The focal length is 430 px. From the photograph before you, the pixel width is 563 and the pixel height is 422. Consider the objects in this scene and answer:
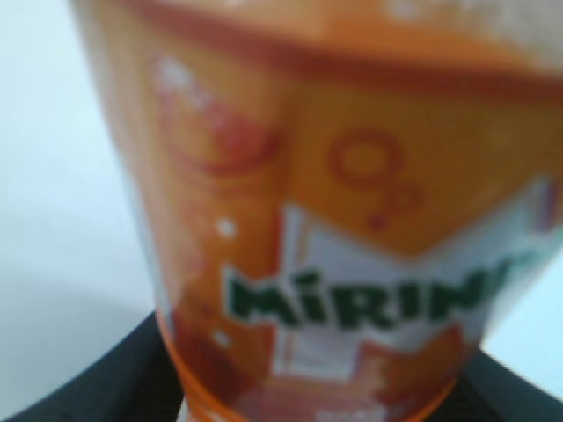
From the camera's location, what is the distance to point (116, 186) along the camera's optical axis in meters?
0.229

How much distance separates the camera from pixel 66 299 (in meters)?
0.182

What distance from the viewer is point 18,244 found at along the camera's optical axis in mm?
198

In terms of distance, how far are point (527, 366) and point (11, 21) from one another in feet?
1.313

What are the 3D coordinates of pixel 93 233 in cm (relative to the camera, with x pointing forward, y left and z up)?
(20.5, 8.9, -1.7)

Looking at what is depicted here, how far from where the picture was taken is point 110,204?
0.715 ft

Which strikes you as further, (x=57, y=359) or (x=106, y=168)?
(x=106, y=168)

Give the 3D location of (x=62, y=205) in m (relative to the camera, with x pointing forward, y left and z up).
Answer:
(0.216, 0.108, -0.004)

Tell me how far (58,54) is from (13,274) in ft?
0.608

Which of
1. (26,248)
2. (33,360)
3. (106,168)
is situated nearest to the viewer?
(33,360)

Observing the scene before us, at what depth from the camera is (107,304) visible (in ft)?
0.594

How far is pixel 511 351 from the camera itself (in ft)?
0.582

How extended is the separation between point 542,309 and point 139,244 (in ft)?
0.607

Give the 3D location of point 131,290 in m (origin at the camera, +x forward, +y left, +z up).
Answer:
(0.186, 0.064, -0.040)

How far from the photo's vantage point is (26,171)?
22.9 centimetres

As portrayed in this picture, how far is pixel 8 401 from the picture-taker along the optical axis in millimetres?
153

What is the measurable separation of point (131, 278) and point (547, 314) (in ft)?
0.597

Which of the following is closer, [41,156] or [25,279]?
[25,279]

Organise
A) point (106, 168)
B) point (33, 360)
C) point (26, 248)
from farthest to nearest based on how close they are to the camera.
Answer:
1. point (106, 168)
2. point (26, 248)
3. point (33, 360)

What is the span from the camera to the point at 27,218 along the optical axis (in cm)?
20.9

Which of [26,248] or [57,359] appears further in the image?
[26,248]

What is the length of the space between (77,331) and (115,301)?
0.058 ft

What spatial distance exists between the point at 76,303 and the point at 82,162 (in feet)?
0.289
